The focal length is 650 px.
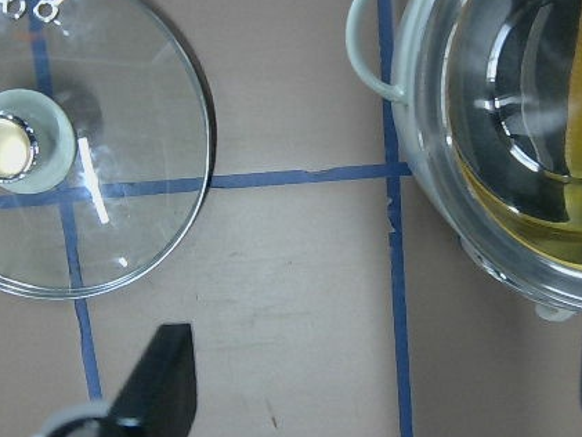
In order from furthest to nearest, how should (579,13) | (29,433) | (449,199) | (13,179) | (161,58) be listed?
(29,433)
(161,58)
(13,179)
(579,13)
(449,199)

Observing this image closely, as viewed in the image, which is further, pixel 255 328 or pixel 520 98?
pixel 255 328

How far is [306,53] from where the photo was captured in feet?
1.449

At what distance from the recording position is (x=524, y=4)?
393 millimetres

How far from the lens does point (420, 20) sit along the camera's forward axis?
30.8 centimetres

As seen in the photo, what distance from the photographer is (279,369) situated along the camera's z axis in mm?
506

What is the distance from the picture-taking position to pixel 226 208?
18.78 inches

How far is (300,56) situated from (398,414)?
0.925ft

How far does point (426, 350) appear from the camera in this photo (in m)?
0.490

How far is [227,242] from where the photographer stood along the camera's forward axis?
0.484 meters

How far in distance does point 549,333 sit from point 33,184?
15.00 inches

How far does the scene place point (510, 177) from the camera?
1.374 ft

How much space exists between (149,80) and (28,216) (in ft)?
0.455

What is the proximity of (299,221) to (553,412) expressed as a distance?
246mm

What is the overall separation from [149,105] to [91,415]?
376mm

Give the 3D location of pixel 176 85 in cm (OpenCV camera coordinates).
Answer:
(-8.0, -9.4, 45.7)

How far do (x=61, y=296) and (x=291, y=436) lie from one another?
0.677 ft

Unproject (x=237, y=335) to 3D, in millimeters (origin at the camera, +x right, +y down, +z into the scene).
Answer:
(-40, 88, 502)

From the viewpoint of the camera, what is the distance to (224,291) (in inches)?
19.44

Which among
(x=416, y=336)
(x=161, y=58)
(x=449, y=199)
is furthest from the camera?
(x=416, y=336)

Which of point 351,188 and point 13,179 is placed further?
point 351,188

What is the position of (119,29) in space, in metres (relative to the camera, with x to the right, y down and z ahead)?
(-0.118, -0.131, 0.451)

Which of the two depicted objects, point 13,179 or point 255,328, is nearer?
point 13,179
